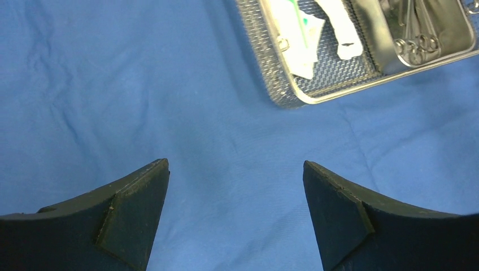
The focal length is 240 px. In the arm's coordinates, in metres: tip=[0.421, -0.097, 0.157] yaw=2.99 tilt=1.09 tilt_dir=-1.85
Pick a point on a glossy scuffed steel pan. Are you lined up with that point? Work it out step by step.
Glossy scuffed steel pan: pixel (343, 76)
Going straight down, the gripper lands at: (207, 175)
Error right in the picture ~ 0.180 m
Error up in the picture ~ 0.137 m
Picture right, in the arm's axes = (cos(yaw), sin(yaw)) = (cos(2.99), sin(2.99)) = (-0.989, 0.151)
Picture up, in the arm's axes = (-sin(yaw), cos(yaw)) = (-0.151, -0.989)
Move = error right * picture right + error up * picture up = 0.180 * (-0.989, 0.151) + 0.137 * (-0.151, -0.989) = (-0.199, -0.108) m
Goal = tip + move = (0.421, -0.097) + (-0.199, -0.108) = (0.222, -0.205) m
Length of the move = sqrt((-0.199)**2 + (-0.108)**2) = 0.226 m
Lined up (within 0.02 m)? 0.226 >= 0.02, so no
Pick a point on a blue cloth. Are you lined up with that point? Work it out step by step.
Blue cloth: pixel (132, 84)
Going straight down, the gripper lands at: (207, 175)
Error right in the picture ~ -0.087 m
Error up in the picture ~ 0.097 m
Picture right, in the arm's axes = (cos(yaw), sin(yaw)) = (cos(2.99), sin(2.99)) = (-0.989, 0.151)
Picture up, in the arm's axes = (-sin(yaw), cos(yaw)) = (-0.151, -0.989)
Move = error right * picture right + error up * picture up = -0.087 * (-0.989, 0.151) + 0.097 * (-0.151, -0.989) = (0.071, -0.109) m
Goal = tip + move = (0.421, -0.097) + (0.071, -0.109) = (0.492, -0.206) m
Length of the move = sqrt(0.071**2 + (-0.109)**2) = 0.130 m
Lined up (within 0.02 m)? 0.130 >= 0.02, so no
